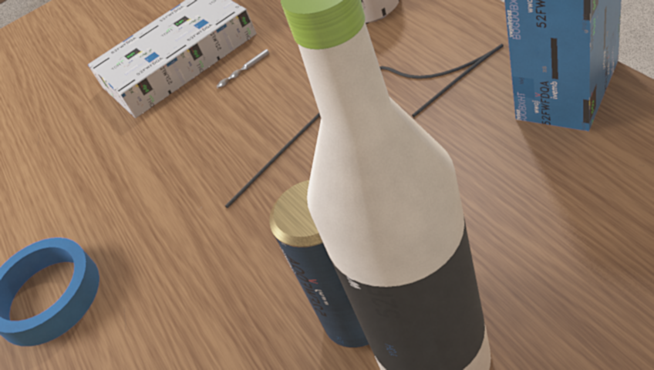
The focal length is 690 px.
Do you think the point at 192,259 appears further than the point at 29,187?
No

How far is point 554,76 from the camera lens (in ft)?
1.805

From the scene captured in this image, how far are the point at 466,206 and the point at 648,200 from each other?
0.443ft

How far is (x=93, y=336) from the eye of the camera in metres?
0.574

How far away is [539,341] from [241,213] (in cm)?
28.2

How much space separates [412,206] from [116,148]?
497mm

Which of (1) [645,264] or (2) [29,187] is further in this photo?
(2) [29,187]

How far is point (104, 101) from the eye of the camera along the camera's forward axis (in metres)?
0.800

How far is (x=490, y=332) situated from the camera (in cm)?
48.2

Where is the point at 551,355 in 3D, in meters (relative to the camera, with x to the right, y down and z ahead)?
(0.149, 0.114, 0.459)

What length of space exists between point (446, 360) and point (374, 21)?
0.451m

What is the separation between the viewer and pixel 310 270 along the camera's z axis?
16.80 inches

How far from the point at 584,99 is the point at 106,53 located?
53.0cm

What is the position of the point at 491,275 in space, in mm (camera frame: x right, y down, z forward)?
(122, 67, 512)

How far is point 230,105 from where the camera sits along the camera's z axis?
0.731 m

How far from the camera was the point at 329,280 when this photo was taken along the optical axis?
433 millimetres

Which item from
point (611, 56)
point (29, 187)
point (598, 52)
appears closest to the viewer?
point (598, 52)

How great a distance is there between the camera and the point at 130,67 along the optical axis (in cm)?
76.5

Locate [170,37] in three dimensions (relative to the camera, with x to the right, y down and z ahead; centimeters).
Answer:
(-17.8, -16.8, 78.4)

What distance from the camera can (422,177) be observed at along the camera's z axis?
31.7 centimetres

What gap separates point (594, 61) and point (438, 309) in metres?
0.275

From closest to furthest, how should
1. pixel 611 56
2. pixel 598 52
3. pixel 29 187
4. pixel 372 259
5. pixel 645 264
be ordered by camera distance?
pixel 372 259, pixel 645 264, pixel 598 52, pixel 611 56, pixel 29 187

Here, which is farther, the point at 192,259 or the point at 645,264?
the point at 192,259
